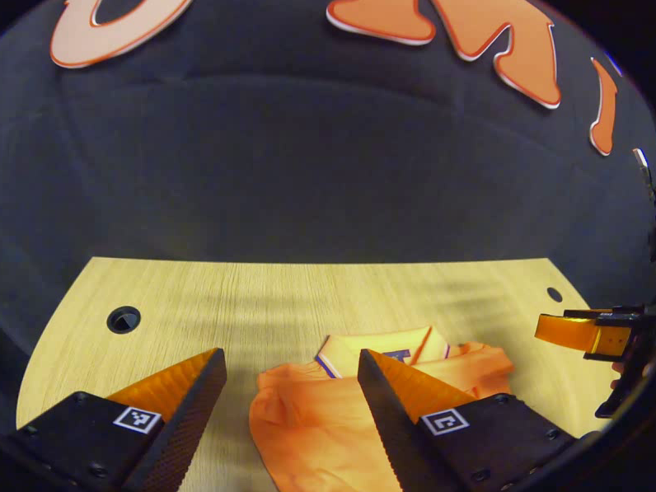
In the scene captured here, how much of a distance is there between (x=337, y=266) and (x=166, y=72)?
1.377 feet

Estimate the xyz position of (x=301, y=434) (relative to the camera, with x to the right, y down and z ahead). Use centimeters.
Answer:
(-1.8, 21.6, 20.1)

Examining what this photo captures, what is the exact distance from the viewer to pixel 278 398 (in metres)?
0.234

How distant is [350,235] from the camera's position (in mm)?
406

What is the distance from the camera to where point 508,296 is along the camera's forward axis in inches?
17.43

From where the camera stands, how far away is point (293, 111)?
0.841 ft

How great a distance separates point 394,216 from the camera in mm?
383

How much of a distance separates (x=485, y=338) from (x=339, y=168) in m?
0.371

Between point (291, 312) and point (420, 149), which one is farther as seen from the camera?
point (291, 312)

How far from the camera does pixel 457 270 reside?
0.496 metres

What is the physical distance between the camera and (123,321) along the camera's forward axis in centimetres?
28.0

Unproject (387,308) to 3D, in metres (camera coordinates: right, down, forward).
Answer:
(0.095, 0.109, 0.392)

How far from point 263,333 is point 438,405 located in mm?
277

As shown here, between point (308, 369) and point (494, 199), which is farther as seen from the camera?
point (494, 199)

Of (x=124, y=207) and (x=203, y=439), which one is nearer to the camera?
(x=203, y=439)

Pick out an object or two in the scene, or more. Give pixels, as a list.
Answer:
- shirt (325,448)

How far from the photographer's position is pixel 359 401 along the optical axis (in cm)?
23.7

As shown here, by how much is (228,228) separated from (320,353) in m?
0.235
